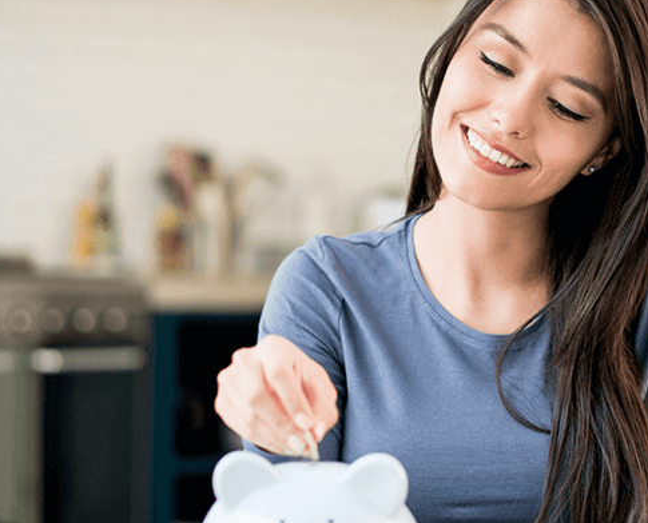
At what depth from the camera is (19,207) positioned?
13.6 ft

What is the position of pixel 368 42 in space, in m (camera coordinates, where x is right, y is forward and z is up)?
(0.15, 4.70, 0.73)

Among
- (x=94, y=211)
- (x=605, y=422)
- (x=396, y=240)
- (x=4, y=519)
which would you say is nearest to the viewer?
(x=605, y=422)

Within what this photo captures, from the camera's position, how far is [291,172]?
456 cm

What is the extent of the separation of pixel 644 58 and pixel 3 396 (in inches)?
94.0

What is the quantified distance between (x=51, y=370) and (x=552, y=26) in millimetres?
2328

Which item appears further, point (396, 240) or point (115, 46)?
point (115, 46)

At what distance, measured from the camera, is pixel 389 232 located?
1632 mm

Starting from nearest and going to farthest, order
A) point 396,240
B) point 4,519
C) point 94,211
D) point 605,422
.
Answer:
point 605,422, point 396,240, point 4,519, point 94,211

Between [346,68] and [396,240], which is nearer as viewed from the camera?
[396,240]

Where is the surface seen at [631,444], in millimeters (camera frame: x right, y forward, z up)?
(291, 1321, -174)

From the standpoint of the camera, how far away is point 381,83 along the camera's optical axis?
4735 mm

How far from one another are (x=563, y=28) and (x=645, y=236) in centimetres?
24

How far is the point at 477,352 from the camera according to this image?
4.77 ft

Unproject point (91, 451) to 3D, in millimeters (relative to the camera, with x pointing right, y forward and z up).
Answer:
(-584, 3530, -478)

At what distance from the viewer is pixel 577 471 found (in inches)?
52.7

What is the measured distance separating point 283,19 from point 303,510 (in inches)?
148

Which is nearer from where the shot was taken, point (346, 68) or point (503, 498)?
point (503, 498)

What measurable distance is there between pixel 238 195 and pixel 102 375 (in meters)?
1.06

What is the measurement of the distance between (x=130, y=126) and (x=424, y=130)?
284 cm

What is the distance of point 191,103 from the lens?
439 cm

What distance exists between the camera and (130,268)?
405 centimetres

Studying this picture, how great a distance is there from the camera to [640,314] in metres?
1.46
